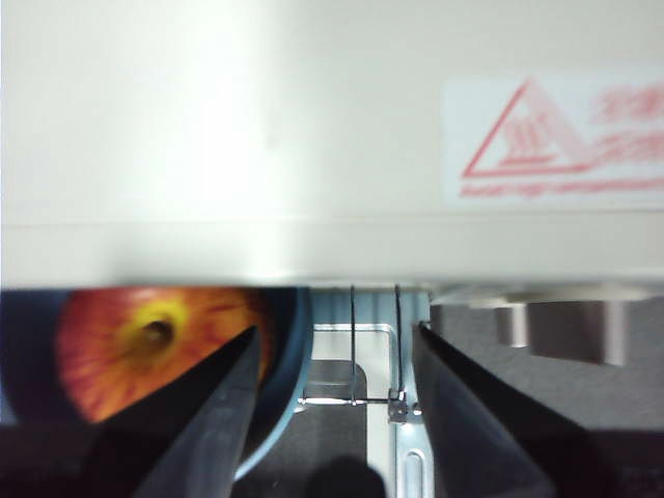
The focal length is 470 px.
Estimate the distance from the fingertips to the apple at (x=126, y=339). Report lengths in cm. Distance is 7 cm.
